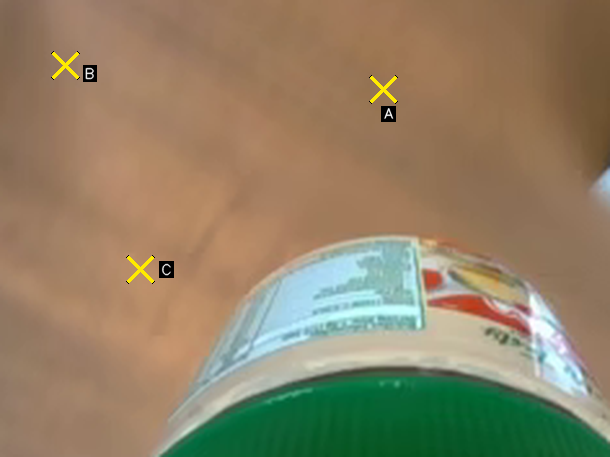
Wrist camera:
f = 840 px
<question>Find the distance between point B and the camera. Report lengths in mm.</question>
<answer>around 405 millimetres</answer>
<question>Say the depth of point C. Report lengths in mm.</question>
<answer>around 403 millimetres</answer>
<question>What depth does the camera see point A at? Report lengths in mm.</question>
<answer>around 463 millimetres</answer>
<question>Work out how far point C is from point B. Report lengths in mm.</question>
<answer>around 98 millimetres</answer>
